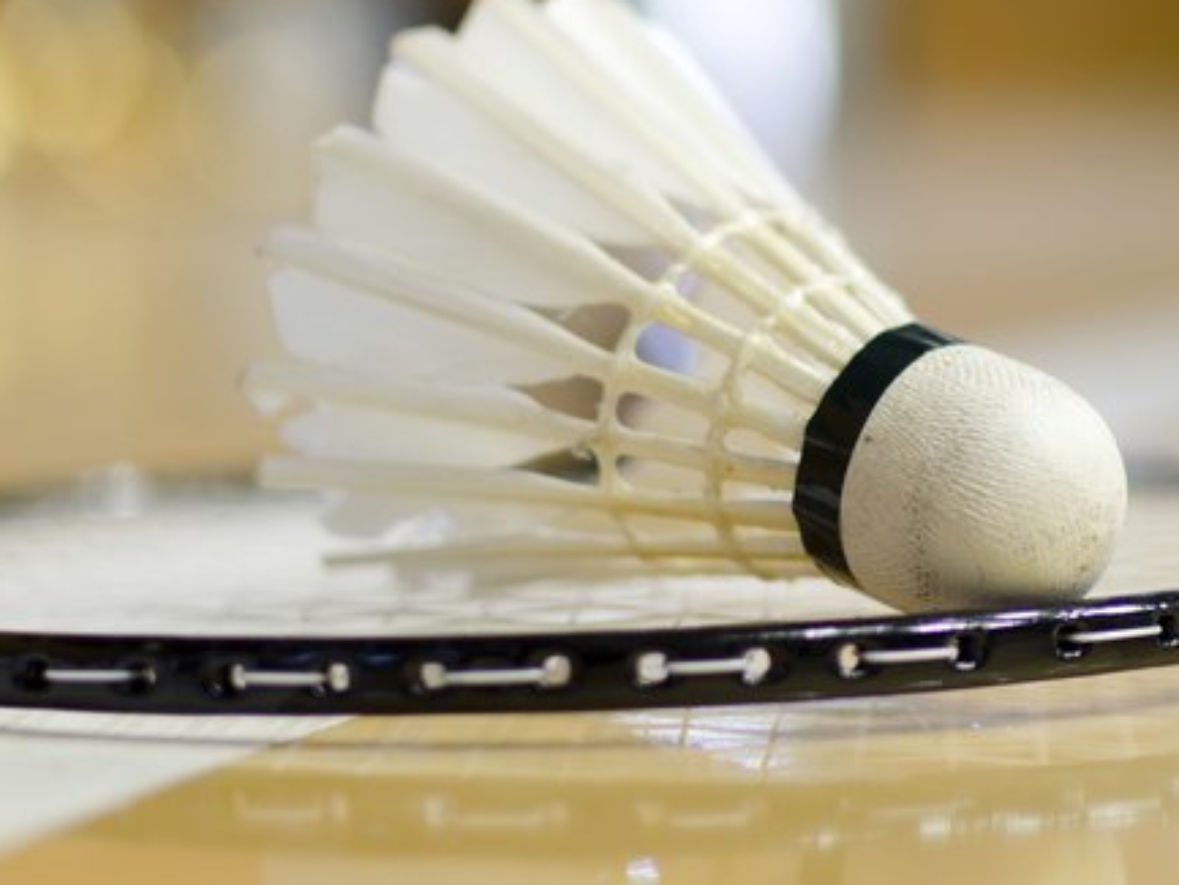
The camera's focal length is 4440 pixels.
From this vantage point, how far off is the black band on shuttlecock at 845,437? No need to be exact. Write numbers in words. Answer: thirty-nine centimetres
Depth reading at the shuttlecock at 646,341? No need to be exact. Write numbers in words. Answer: forty-four centimetres
